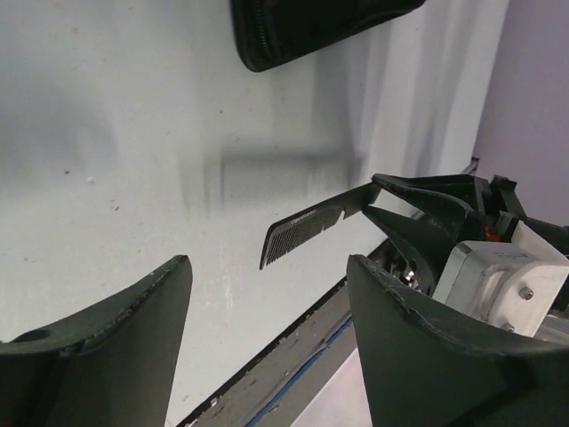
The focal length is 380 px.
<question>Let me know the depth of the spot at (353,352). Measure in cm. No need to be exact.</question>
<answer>46 cm</answer>
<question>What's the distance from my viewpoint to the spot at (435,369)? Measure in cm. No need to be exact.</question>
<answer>7 cm</answer>
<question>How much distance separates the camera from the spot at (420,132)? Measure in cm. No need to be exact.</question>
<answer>44 cm</answer>
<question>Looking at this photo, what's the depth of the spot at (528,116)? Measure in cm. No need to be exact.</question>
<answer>66 cm</answer>
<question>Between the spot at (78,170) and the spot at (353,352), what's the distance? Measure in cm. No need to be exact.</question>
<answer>40 cm</answer>
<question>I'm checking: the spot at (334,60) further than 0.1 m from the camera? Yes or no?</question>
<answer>yes</answer>
